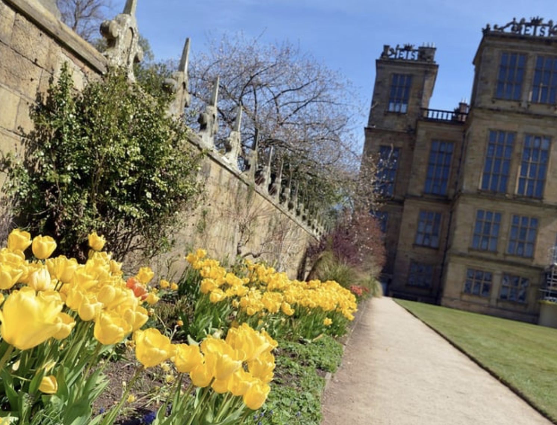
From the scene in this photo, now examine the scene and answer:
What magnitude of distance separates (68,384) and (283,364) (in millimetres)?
2898

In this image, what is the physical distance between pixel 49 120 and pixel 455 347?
8.31 m

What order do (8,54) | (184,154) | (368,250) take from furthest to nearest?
(368,250) > (184,154) > (8,54)

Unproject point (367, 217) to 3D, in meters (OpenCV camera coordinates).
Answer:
(4.16, 0.25, 24.34)

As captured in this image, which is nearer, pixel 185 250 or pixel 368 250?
pixel 185 250

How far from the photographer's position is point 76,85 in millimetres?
4102

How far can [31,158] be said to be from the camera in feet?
12.3

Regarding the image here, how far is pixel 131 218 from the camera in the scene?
15.0 ft

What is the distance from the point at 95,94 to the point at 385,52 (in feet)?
115

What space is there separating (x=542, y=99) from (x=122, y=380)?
30166 millimetres

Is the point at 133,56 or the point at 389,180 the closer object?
the point at 133,56

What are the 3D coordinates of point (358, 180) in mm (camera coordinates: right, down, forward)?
(3011, -1187, 19406)

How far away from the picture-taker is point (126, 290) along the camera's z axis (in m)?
1.59

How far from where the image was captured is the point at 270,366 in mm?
1500

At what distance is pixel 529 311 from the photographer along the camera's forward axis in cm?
2680

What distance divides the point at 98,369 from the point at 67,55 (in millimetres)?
3121

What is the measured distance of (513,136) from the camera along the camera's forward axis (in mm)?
28047

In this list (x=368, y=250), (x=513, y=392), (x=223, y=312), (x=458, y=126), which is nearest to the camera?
(x=223, y=312)

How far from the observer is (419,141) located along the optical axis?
32906 millimetres

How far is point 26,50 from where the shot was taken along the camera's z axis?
11.6 feet

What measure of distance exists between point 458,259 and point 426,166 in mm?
7148

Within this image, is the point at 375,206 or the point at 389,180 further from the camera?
the point at 389,180

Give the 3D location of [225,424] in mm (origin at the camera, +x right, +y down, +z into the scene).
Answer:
(-160, 639, 1564)
